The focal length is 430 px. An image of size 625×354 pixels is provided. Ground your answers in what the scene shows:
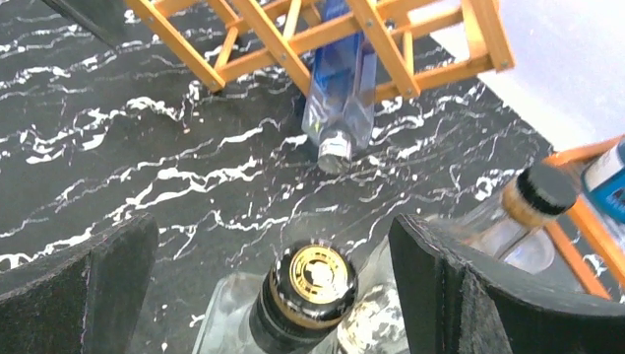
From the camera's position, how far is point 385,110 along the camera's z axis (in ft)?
1.978

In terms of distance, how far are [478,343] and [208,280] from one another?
1.158 ft

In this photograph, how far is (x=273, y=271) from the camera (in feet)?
0.449

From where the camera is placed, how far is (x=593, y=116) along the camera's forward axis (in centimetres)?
62.9

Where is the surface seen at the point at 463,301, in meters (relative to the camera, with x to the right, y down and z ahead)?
(0.032, 0.027, 0.092)

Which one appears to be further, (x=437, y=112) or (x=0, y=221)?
(x=437, y=112)

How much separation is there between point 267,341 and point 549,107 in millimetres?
666

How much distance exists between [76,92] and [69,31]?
0.110m

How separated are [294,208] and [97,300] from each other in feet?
1.233

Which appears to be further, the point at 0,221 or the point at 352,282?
the point at 0,221

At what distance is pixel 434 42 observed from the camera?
0.733 meters

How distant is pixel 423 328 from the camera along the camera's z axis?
0.117m

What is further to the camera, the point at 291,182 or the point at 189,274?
the point at 291,182

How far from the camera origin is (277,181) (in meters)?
0.489

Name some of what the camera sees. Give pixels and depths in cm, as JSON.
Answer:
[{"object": "table", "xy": [263, 143], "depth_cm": 51.4}]

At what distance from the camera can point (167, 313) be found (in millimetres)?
379

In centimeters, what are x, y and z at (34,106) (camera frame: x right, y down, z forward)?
(-31.1, -7.9, 46.1)

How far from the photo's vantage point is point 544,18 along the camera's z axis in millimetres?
628
